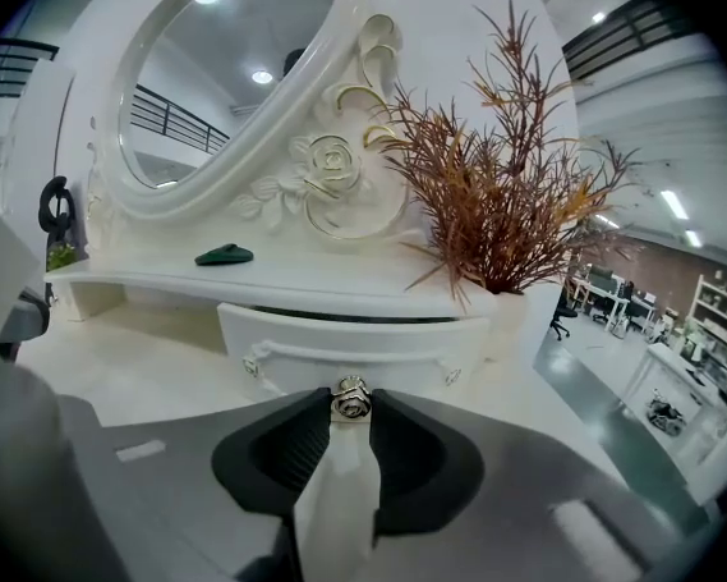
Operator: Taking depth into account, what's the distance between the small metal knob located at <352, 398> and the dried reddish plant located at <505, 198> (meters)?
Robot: 0.183 meters.
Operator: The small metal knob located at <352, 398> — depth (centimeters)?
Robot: 10.5 centimeters.
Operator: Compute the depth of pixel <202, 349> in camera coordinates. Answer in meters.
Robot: 0.167 meters.
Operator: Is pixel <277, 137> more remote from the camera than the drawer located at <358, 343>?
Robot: Yep.
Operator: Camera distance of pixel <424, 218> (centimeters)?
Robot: 21.3 centimeters.
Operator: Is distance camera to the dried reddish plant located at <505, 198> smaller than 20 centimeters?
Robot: Yep.
